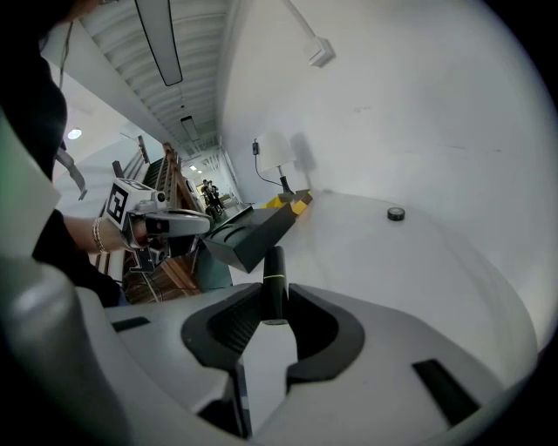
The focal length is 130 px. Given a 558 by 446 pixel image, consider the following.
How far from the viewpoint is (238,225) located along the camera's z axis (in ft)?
1.349

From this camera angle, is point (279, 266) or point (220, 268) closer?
point (279, 266)

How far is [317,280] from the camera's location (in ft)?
0.763

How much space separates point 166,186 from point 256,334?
7.924ft

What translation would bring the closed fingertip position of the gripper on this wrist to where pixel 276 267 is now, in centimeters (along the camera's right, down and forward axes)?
(0.7, -0.7, 1.6)

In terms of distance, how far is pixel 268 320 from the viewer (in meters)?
0.096

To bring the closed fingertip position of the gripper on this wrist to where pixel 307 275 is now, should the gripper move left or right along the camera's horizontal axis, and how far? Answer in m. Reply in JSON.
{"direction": "right", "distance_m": 0.068}

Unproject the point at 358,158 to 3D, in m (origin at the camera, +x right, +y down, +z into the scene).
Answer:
(0.303, -0.226, 0.416)

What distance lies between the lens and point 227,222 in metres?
0.474

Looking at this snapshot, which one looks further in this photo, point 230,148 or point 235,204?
point 235,204

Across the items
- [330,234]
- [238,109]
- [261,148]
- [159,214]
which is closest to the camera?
[159,214]

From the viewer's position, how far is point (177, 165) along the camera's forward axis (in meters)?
2.438

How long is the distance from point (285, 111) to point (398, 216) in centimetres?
74.5

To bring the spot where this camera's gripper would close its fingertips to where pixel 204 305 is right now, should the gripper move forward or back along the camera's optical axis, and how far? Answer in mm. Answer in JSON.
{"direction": "back", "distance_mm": 44}

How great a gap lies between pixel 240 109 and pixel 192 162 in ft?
12.284

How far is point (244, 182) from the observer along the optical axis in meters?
2.496

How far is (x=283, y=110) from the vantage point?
62.3 centimetres

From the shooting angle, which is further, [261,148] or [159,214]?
[261,148]

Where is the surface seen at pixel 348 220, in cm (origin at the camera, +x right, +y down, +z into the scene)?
(21.6, 0.3, 36.9)

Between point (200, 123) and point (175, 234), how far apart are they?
3681mm

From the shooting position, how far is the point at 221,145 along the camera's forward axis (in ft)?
9.908

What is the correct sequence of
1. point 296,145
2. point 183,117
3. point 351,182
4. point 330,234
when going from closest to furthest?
point 330,234 → point 351,182 → point 296,145 → point 183,117

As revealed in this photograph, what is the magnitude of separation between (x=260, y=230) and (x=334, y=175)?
448mm

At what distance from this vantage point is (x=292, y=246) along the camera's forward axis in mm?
355

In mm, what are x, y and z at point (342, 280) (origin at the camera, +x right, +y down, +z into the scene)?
(118, 111, 211)

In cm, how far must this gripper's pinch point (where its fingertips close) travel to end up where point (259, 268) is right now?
22.1

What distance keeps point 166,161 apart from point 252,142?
220.1 cm
